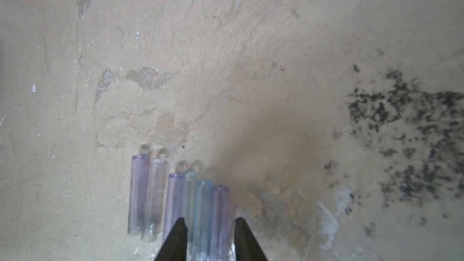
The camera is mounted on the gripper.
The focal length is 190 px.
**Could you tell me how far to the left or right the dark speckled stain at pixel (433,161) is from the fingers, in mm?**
Right by 99 mm.

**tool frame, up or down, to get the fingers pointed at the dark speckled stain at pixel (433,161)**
Up.

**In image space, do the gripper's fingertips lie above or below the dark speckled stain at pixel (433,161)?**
Below.

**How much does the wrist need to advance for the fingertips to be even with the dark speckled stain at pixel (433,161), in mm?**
7 mm.

